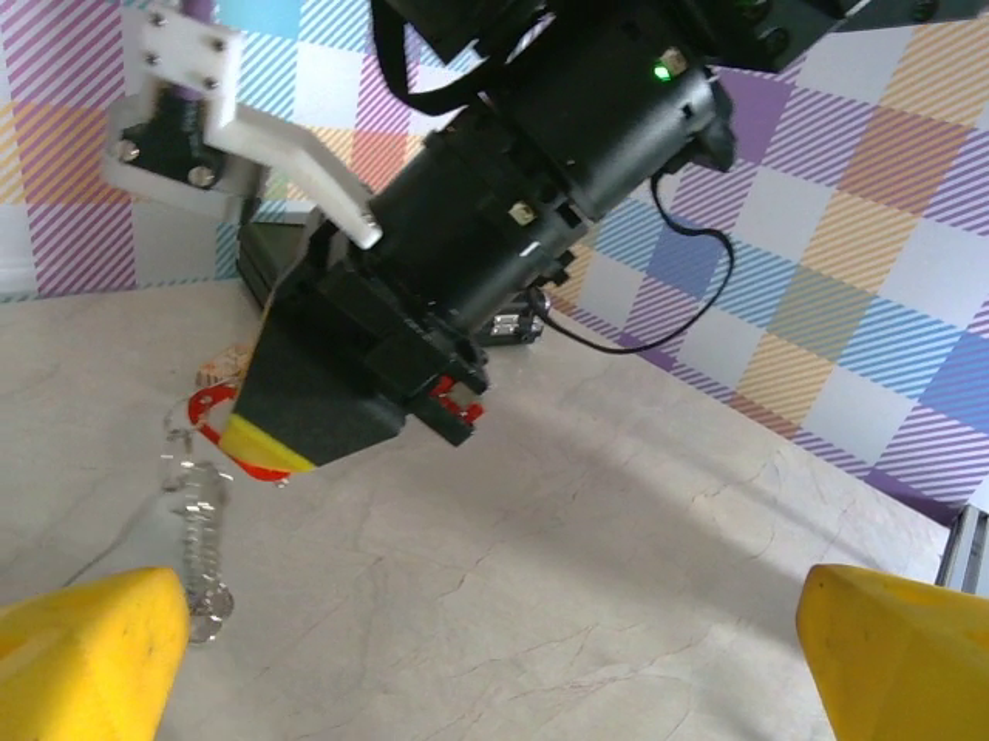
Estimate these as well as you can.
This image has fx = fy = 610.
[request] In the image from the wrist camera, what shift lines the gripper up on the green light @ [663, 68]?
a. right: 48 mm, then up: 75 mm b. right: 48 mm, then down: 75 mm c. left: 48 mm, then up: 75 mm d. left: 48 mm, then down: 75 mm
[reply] a
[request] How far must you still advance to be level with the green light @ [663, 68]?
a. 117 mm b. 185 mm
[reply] a
